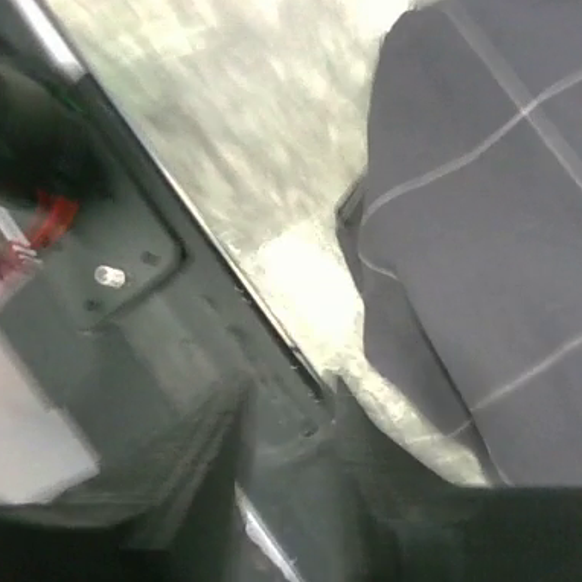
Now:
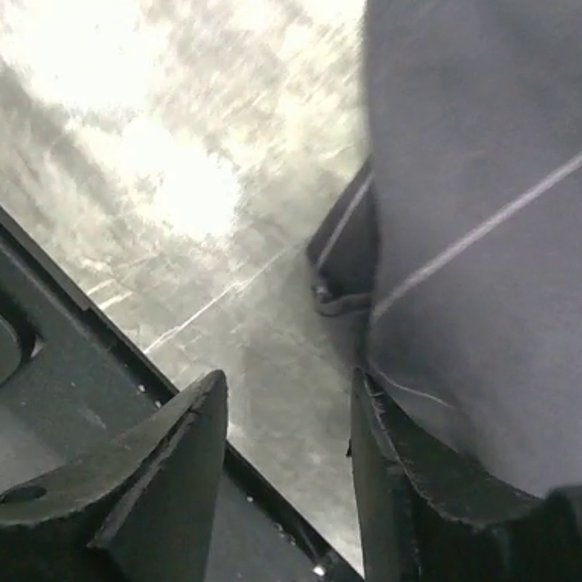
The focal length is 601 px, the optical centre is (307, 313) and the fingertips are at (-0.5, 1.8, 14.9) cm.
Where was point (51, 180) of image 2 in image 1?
[208, 171]
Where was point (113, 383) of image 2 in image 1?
[221, 286]
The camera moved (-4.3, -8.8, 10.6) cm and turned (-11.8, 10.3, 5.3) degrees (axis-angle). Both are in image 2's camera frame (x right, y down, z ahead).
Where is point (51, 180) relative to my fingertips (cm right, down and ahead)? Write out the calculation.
In image 1: (208, 171)
Lens distortion: small
With the camera's turn undone = (208, 171) rotated by (11.8, -10.3, -5.3) degrees = (59, 37)
Parallax in y = 37 - 180 = -143 px
Pixels from centre = 37 - 313 = -276 px
Depth = (focal length · move down - pixels from centre · move ahead) / parallax = (601 · (-8.8) - (-276) · 10.6) / (-143) = (-5288.8 - (-2925.6)) / (-143) = -2363.2 / (-143) = 16.5 cm
Right of the camera = (x - centre x) · depth / focal length = (51 - 307) · 16.5 / 601 = -7.0 cm
Down from the camera = (y - centre y) · depth / focal length = (180 - 313) · 16.5 / 601 = -3.7 cm
From the fingertips = (right, down, depth) - fingertips = (-7.0, -3.7, 16.5) - (-0.5, 1.8, 14.9) = (-6.5, -5.5, 1.6) cm
Between the fingers? no
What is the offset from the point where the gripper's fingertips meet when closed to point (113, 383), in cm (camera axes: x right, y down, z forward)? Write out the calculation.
In image 1: (221, 286)
Lens distortion: small
With the camera's turn undone = (221, 286) rotated by (11.8, -10.3, -5.3) degrees = (93, 169)
Parallax in y = 169 - 383 = -214 px
Pixels from centre = 169 - 313 = -144 px
Depth = (focal length · move down - pixels from centre · move ahead) / parallax = (601 · (-8.8) - (-144) · 10.6) / (-214) = (-5288.8 - (-1526.4)) / (-214) = -3762.4 / (-214) = 17.6 cm
Right of the camera = (x - centre x) · depth / focal length = (113 - 307) · 17.6 / 601 = -5.7 cm
Down from the camera = (y - centre y) · depth / focal length = (383 - 313) · 17.6 / 601 = 2.0 cm
From the fingertips = (right, down, depth) - fingertips = (-5.7, 2.0, 17.6) - (-0.5, 1.8, 14.9) = (-5.2, 0.2, 2.7) cm
Between the fingers? no
